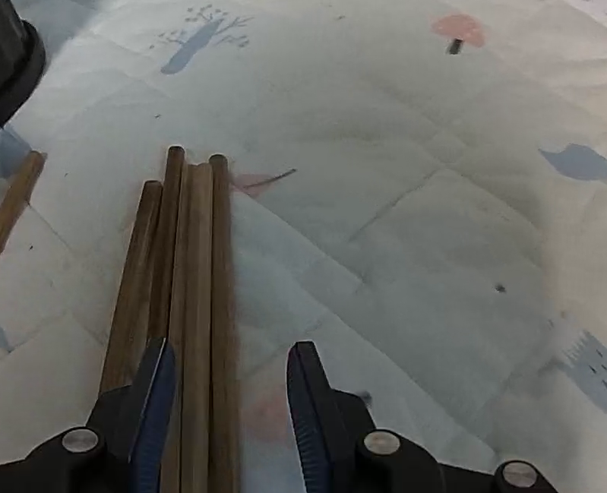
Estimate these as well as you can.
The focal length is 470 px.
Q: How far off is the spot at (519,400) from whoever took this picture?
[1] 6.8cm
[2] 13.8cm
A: 2
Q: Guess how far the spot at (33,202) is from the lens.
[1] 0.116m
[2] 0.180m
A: 2
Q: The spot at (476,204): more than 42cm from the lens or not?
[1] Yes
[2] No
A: 2
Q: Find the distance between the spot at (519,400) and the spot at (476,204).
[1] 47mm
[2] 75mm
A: 2
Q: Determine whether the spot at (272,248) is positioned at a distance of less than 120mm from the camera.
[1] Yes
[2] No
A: 2
